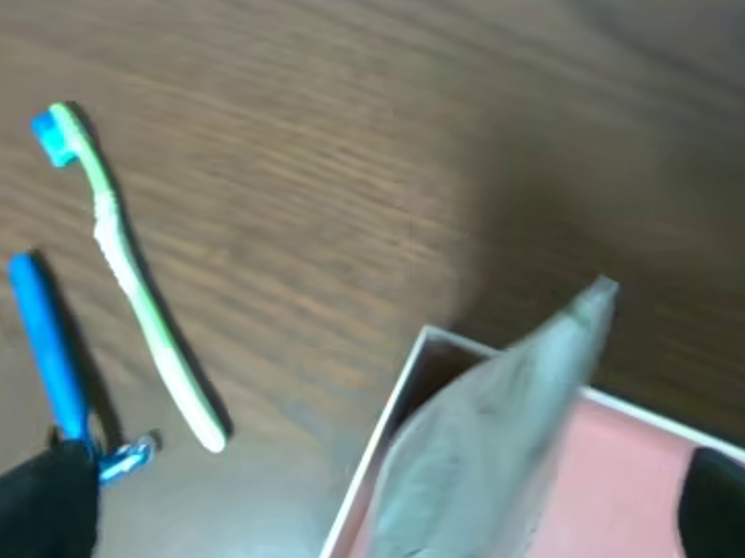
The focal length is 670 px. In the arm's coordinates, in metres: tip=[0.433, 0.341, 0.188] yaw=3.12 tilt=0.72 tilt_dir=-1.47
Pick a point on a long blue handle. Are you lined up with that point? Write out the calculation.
Long blue handle: at (33, 291)
Where the gripper would land if it went straight down: (437, 467)
Error right in the picture ≈ -0.179 m
Error up in the picture ≈ 0.074 m
Picture right, in the arm's axes = (cos(yaw), sin(yaw)) = (cos(3.12), sin(3.12)) = (-1.000, 0.022)
Picture up, in the arm's axes = (-sin(yaw), cos(yaw)) = (-0.022, -1.000)
Move = error right * picture right + error up * picture up = -0.179 * (-1.000, 0.022) + 0.074 * (-0.022, -1.000) = (0.177, -0.078) m
Goal = tip + move = (0.433, 0.341) + (0.177, -0.078) = (0.610, 0.263) m
Distance to move = sqrt(0.177^2 + (-0.078)^2) = 0.193 m
Lined up (within 0.02 m)? 0.193 >= 0.02, so no
